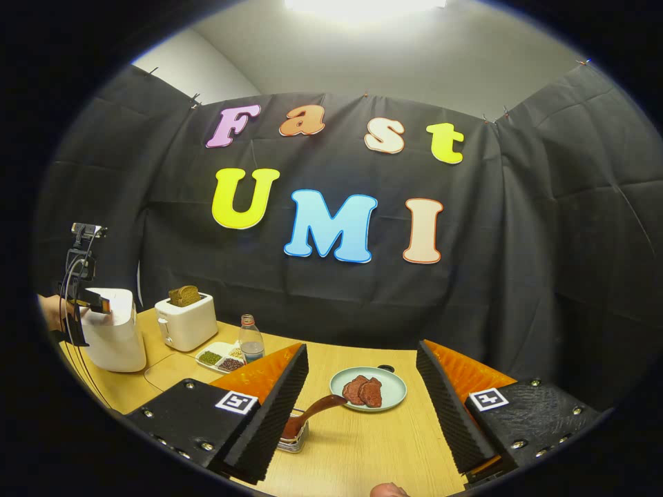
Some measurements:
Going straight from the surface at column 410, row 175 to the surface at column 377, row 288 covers 579 millimeters.
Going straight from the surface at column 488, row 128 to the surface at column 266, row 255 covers 1372 millimeters.
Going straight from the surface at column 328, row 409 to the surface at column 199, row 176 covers 1239 millimeters.
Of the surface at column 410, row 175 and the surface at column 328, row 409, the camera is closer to the surface at column 328, row 409.
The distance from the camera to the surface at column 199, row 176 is 969 millimeters.
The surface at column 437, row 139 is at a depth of 888 millimeters.
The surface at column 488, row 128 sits 818 millimeters from the camera.
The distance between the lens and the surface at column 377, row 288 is 868 millimeters.
